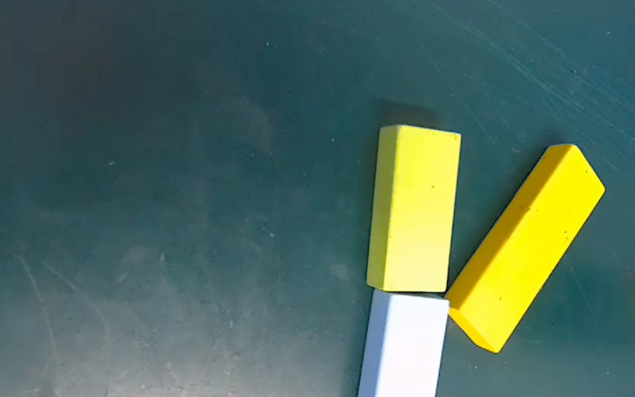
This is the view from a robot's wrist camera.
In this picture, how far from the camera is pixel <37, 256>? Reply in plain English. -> Depth: 16.4 cm.
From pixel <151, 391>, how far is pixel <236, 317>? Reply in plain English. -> Close to 3.7 cm.
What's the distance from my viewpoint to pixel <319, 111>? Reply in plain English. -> I'd say 19.7 cm.
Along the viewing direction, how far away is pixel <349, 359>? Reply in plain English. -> The depth is 21.3 cm.
